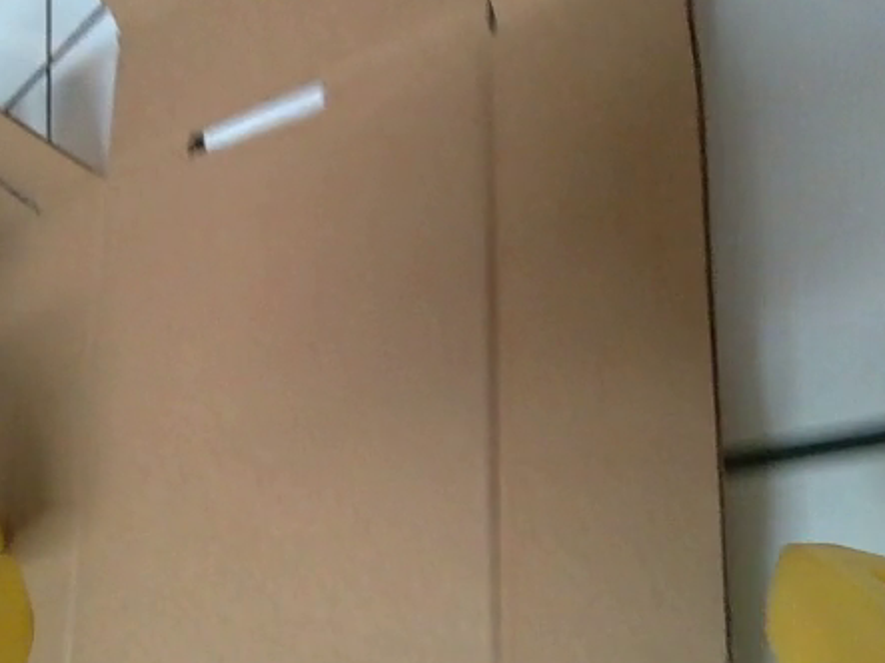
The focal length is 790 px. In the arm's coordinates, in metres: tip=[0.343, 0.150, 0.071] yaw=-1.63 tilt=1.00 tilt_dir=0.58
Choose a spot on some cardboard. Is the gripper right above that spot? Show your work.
Cardboard: at (300, 412)
Where the gripper would land: (621, 569)
Offset right in the image ~ -0.079 m
Offset up in the image ~ 0.035 m
Image right, in the arm's axes = (cos(yaw), sin(yaw)) = (cos(-1.63), sin(-1.63)) = (-0.059, -0.998)
Image up, in the arm's axes = (-sin(yaw), cos(yaw)) = (0.998, -0.059)
Move = offset right * image right + offset up * image up = -0.079 * (-0.059, -0.998) + 0.035 * (0.998, -0.059) = (0.040, 0.077) m
New position = tip + move = (0.343, 0.150) + (0.040, 0.077) = (0.383, 0.227) m
Length of the move = sqrt(0.040**2 + 0.077**2) = 0.087 m
Lined up (within 0.02 m)? 0.087 >= 0.02, so no
